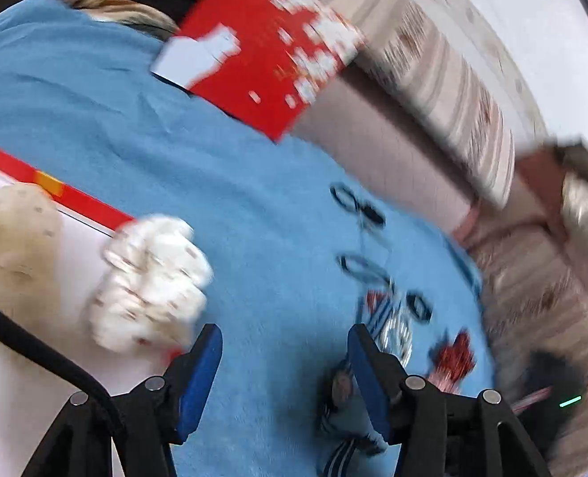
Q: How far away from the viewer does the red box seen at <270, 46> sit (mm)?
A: ~316 mm.
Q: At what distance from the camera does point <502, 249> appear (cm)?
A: ~63.6 cm.
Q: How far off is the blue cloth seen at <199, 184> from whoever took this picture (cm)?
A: ~25.4 cm.
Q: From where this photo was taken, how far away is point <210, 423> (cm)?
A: ~14.6 cm.
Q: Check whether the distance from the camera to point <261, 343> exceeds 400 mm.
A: Nope.
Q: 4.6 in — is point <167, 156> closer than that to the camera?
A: Nope.
